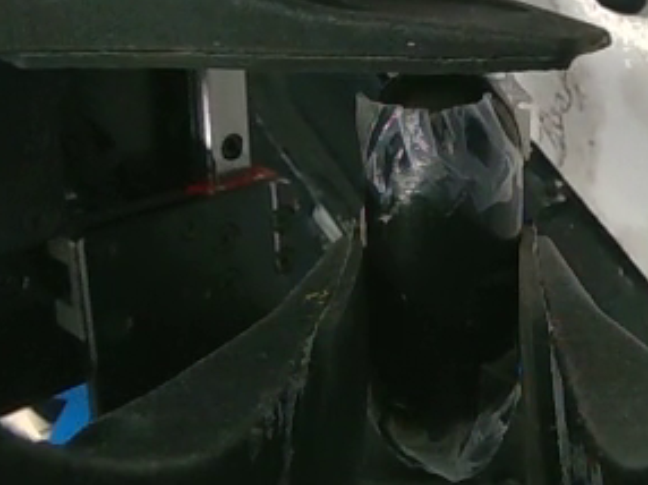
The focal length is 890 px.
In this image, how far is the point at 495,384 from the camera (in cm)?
13.6

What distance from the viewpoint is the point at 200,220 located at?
18.9 centimetres

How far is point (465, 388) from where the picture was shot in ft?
0.442

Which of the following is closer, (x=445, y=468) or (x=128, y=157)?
(x=445, y=468)

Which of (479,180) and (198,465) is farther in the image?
(479,180)

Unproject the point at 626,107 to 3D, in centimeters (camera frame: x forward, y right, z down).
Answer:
(30.1, 10.7, -4.7)

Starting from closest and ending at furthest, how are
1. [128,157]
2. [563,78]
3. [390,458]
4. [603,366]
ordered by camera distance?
[603,366]
[390,458]
[128,157]
[563,78]

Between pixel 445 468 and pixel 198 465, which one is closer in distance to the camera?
pixel 198 465

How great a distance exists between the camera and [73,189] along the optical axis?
180 millimetres

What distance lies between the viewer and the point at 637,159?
0.989ft

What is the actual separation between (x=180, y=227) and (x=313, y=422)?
10.3 cm

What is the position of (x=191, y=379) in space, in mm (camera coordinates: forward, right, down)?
(92, -12, 13)

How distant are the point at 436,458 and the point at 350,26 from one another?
68 millimetres

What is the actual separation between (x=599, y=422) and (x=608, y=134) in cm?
25.6

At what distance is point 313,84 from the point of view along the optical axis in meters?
0.400

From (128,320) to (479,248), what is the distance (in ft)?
0.275

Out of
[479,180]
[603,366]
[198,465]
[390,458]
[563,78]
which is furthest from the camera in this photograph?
[563,78]

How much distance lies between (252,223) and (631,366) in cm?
12.1

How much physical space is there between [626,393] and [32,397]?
0.136m

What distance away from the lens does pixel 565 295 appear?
0.109 metres

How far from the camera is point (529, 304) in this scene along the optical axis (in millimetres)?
108

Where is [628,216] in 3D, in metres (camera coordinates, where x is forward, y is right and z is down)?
(0.308, 0.109, -0.009)

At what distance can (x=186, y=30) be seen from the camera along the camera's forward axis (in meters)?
0.127
